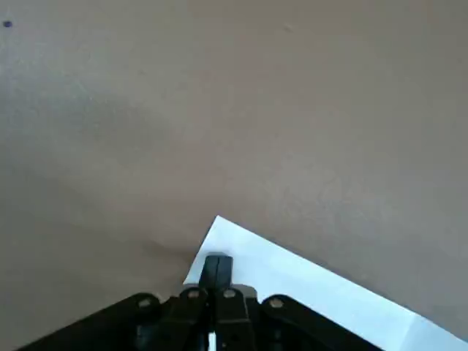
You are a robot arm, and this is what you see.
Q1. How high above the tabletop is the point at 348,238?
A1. 0.0 inches

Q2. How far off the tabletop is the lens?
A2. 6.0 inches

